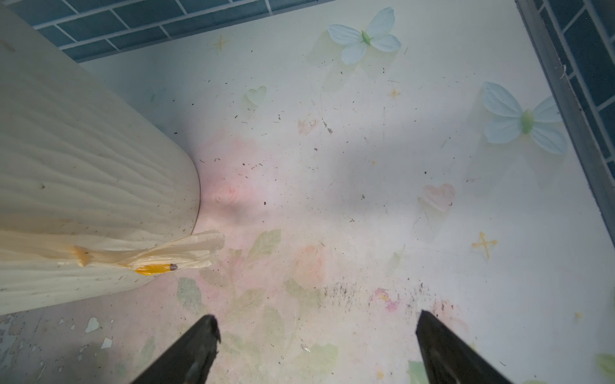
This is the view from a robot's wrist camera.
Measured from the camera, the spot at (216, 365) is 25.5 centimeters away.
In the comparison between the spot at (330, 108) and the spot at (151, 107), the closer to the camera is the spot at (330, 108).
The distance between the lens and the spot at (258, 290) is 26.9 centimeters.
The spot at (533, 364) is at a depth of 21.0 centimeters.
